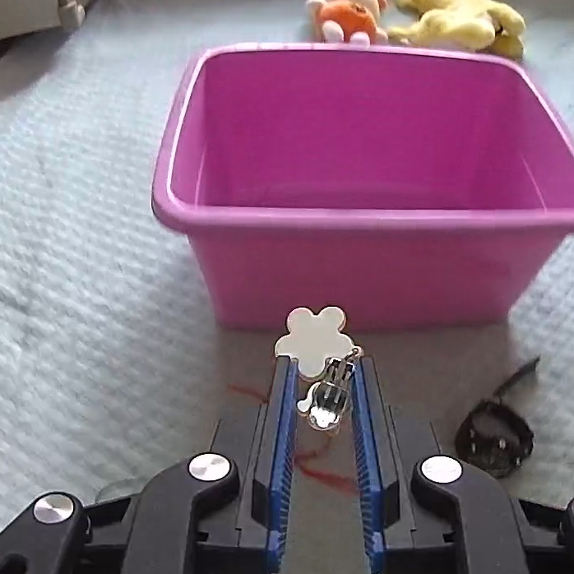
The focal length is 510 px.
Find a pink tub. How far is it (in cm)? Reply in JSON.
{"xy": [378, 181], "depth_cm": 61.7}
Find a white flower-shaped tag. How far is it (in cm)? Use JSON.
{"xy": [321, 337], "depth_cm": 12.9}
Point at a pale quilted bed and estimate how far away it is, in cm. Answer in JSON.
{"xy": [37, 271], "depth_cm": 51.0}
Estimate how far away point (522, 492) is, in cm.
38.8
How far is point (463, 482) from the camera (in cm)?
7.5
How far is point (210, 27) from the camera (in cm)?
90.1
